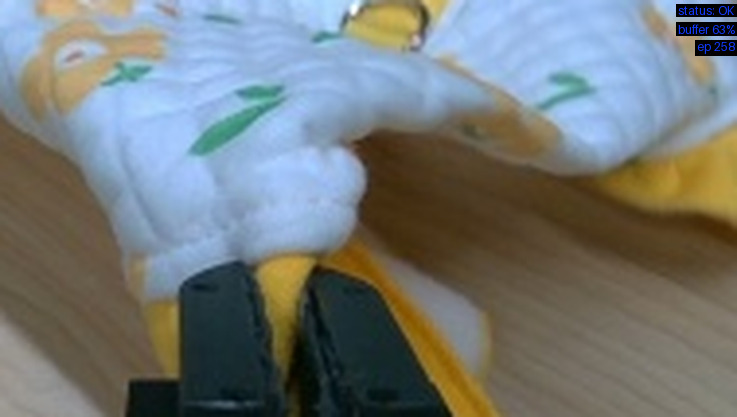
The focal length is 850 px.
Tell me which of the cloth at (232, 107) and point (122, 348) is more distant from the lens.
Point (122, 348).
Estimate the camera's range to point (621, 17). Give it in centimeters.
Around 20.9 centimetres.
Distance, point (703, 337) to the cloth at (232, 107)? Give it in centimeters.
Around 12.5 centimetres.
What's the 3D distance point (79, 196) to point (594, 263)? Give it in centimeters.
Around 13.1 centimetres.
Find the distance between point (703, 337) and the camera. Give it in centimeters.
Around 20.5 centimetres.
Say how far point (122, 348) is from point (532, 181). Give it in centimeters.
Around 11.4 centimetres.
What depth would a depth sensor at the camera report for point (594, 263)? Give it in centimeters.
Around 21.7 centimetres.
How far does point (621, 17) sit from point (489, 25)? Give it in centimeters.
Around 2.9 centimetres.
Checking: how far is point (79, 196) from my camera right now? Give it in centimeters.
Around 21.9 centimetres.
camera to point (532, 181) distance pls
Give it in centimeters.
Around 23.3 centimetres.
